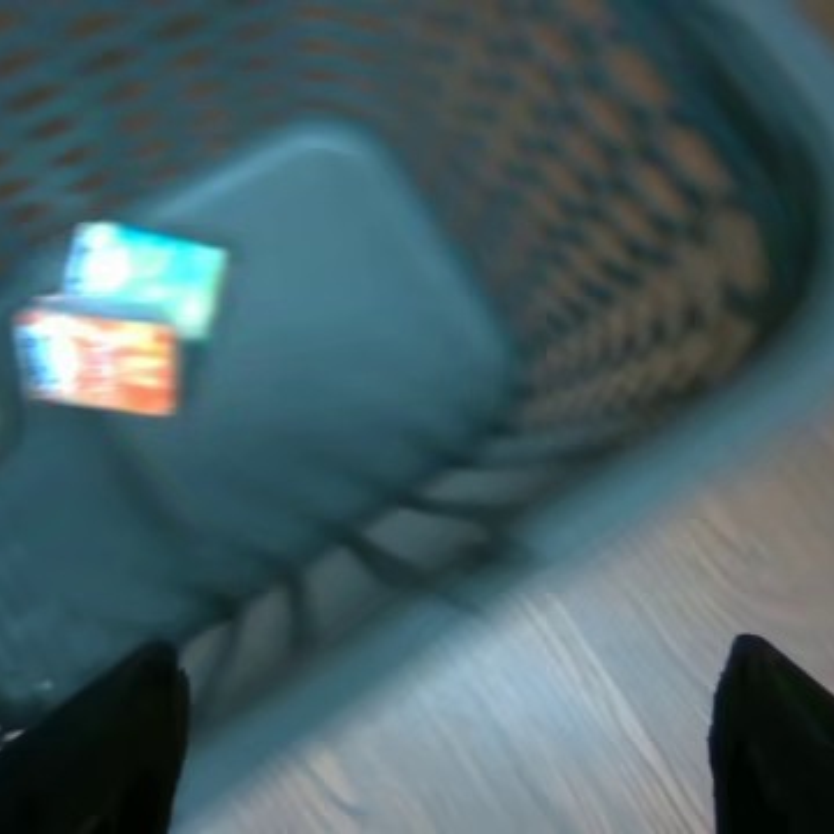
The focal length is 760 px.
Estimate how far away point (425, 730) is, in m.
0.440
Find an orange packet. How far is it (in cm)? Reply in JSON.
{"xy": [98, 360], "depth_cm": 39.5}
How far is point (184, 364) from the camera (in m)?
0.434
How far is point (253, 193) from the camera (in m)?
0.453
